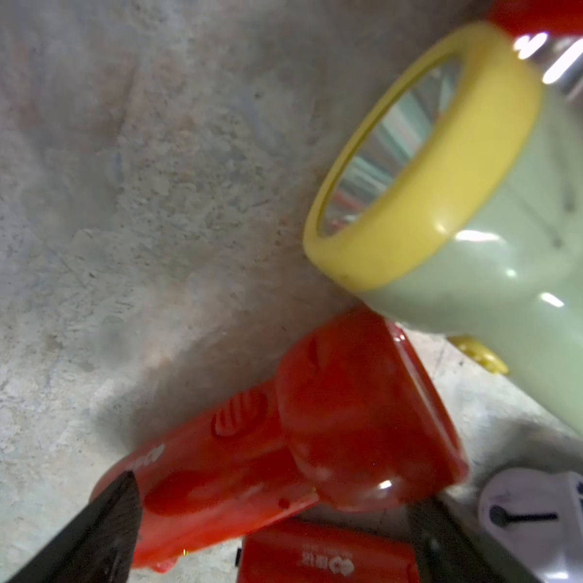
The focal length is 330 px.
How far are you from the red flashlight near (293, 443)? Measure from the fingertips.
roughly 0.018 metres
